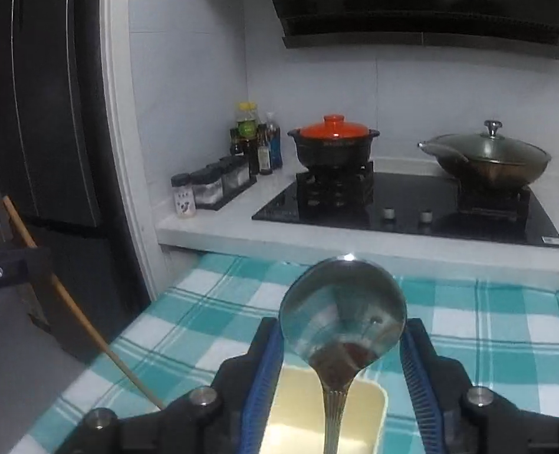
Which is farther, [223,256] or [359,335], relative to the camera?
[223,256]

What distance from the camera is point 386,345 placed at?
106 mm

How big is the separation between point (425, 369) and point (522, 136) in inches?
46.06

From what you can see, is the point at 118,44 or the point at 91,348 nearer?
the point at 118,44

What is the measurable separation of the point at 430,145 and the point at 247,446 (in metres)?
0.627

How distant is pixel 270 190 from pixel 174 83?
422 mm

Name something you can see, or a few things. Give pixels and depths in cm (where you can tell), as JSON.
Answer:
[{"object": "cream box", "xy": [316, 440]}, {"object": "metal spoon", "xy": [344, 312], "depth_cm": 10.4}]

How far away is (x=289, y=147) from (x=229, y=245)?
0.593m

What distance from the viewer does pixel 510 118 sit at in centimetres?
93.6

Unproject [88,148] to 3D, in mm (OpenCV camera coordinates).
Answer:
(-493, -196, 818)

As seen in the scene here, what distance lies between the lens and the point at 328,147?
0.888 m

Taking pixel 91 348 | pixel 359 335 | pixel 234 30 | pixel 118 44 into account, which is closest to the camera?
pixel 359 335

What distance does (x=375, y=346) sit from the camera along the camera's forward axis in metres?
0.104

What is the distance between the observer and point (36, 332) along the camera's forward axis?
174.7 cm

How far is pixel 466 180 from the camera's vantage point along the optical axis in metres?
0.772

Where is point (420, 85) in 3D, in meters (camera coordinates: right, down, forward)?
(0.434, -0.453, 1.025)

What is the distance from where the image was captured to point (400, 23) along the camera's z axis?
884 millimetres

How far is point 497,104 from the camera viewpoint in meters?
0.939
